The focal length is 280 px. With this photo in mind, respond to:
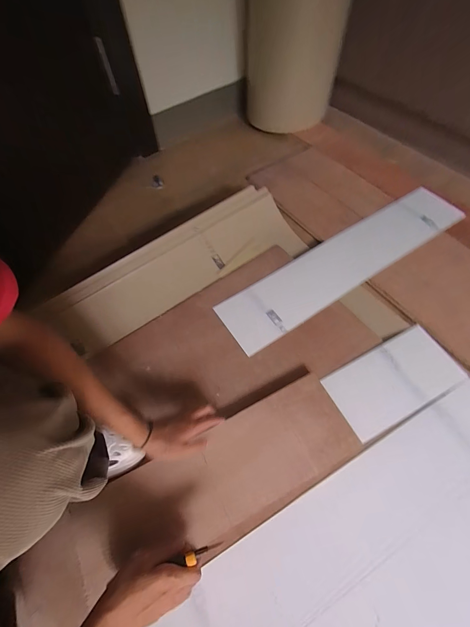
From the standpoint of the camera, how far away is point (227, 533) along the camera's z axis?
444mm

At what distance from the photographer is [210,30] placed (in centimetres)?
76.0

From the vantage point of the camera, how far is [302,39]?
39.85 inches

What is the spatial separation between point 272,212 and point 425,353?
476 mm

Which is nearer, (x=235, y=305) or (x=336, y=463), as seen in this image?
(x=336, y=463)

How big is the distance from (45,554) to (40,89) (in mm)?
1092

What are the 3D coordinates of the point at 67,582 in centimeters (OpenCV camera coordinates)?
(-26.2, 42.0, 43.1)

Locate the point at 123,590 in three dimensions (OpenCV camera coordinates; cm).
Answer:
(-13.3, 33.1, 33.1)

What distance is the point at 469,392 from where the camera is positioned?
0.54 m

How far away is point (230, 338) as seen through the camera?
0.62 metres

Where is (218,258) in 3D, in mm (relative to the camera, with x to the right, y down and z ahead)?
(-43, -140, 707)

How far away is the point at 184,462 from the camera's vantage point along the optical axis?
19.05 inches

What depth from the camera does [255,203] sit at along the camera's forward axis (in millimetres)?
724

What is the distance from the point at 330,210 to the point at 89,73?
73.2 centimetres

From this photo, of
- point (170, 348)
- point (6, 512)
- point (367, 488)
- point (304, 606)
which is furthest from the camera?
point (170, 348)

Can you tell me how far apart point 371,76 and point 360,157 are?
230 millimetres

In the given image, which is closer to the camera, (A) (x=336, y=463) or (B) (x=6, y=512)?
(B) (x=6, y=512)

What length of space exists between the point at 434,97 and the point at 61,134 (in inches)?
46.33

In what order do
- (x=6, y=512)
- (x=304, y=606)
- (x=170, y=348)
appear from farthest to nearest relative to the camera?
(x=170, y=348)
(x=304, y=606)
(x=6, y=512)

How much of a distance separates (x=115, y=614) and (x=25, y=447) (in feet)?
0.97

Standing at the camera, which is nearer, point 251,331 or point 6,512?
point 6,512

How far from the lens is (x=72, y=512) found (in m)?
0.46

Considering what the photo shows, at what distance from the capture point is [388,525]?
0.45 meters
